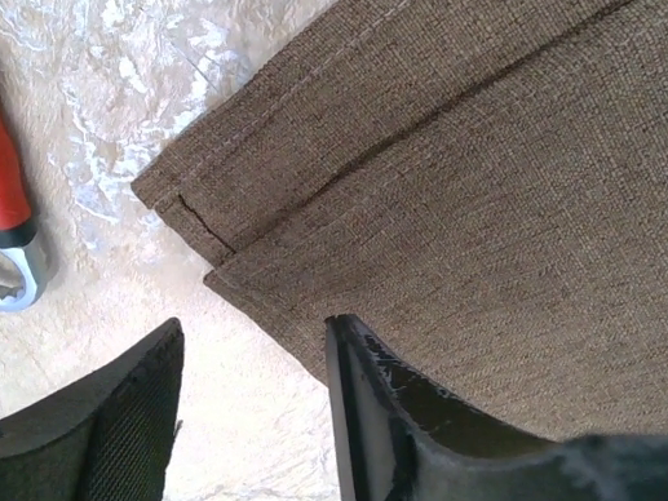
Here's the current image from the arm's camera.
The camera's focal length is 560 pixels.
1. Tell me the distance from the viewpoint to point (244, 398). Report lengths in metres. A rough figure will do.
0.20
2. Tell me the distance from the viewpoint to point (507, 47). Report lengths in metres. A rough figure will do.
0.12
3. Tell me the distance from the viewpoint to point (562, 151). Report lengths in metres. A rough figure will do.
0.14
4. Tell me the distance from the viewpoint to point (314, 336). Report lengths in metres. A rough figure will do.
0.18
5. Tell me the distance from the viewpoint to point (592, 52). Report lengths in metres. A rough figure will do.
0.12
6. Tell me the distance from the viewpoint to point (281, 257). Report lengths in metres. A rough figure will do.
0.16
